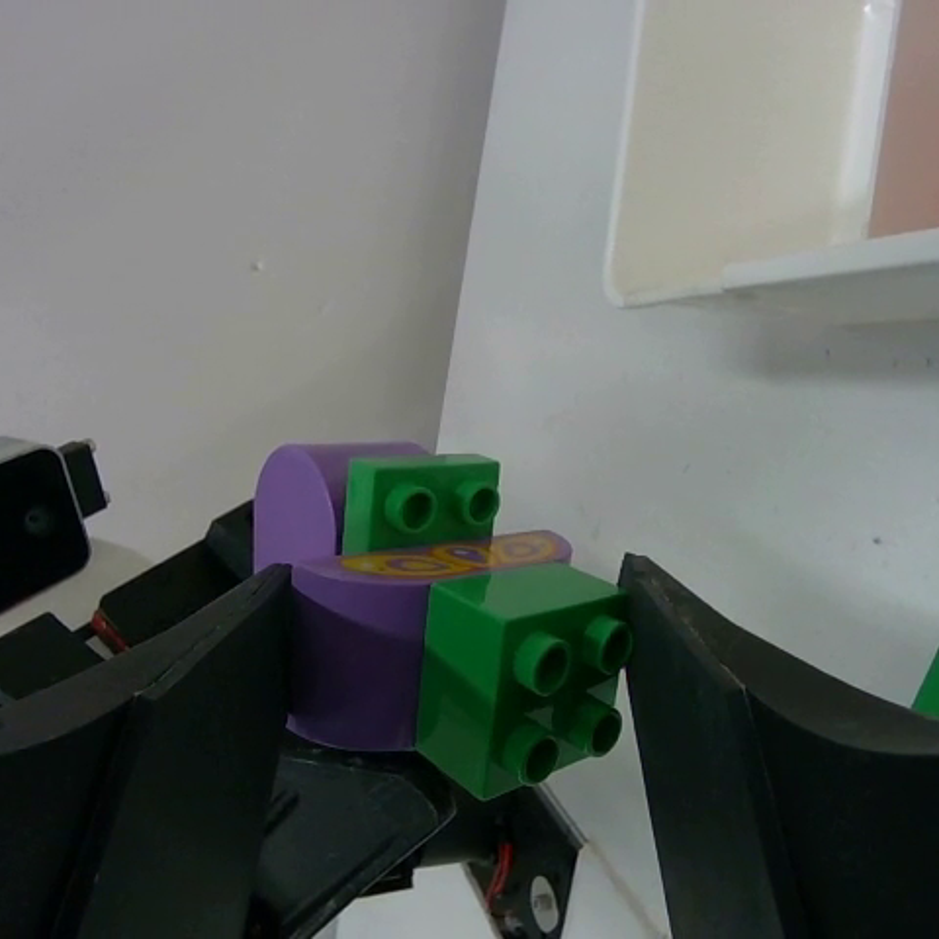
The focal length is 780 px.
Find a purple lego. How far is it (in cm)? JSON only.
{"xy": [357, 646], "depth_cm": 12.8}
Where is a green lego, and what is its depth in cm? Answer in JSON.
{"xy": [527, 644], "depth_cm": 11.7}
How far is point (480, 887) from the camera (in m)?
0.53
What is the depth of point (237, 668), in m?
0.11
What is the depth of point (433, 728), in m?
0.13
